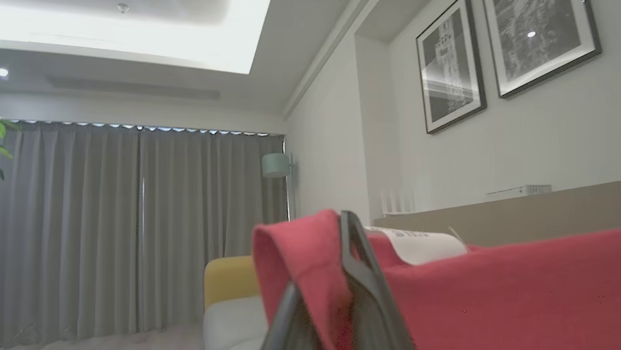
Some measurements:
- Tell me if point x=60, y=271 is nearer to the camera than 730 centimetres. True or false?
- true
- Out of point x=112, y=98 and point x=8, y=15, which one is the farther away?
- point x=112, y=98
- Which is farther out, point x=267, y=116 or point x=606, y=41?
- point x=267, y=116
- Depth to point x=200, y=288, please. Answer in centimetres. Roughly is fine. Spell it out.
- three hundred thirty-four centimetres
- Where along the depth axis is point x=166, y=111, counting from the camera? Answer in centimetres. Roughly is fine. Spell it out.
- three hundred fifty-seven centimetres
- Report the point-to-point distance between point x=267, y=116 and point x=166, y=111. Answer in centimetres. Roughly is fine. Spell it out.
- one hundred eight centimetres
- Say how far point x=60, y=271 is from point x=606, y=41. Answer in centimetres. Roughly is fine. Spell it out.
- four hundred nine centimetres
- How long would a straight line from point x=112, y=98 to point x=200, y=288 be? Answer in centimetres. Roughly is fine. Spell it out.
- two hundred fourteen centimetres
